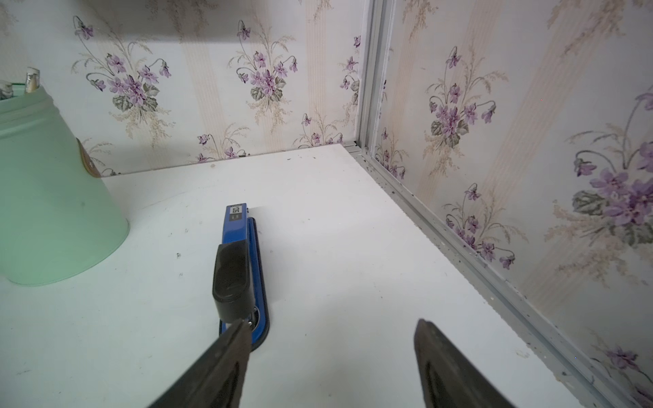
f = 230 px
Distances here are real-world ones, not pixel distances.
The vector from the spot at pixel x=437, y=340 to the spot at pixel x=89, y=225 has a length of 12.9 in.
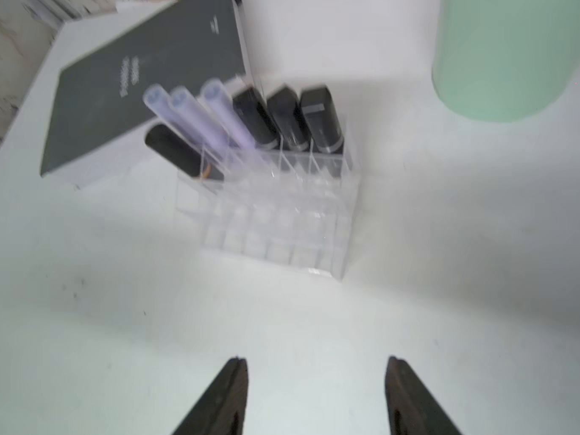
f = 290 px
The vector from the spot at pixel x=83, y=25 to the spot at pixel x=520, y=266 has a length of 28.2 in.
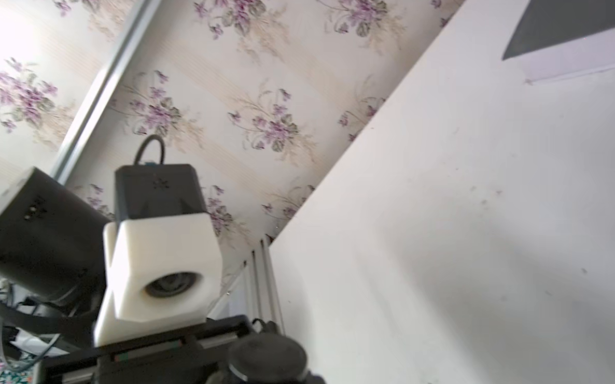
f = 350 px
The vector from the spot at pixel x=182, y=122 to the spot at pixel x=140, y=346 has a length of 20.0 in.
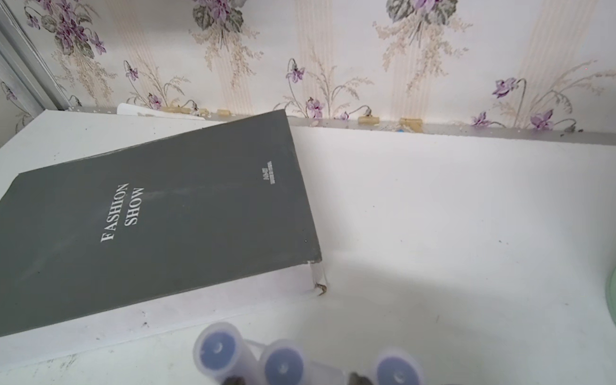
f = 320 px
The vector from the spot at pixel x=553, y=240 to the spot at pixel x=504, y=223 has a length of 1.3 in.
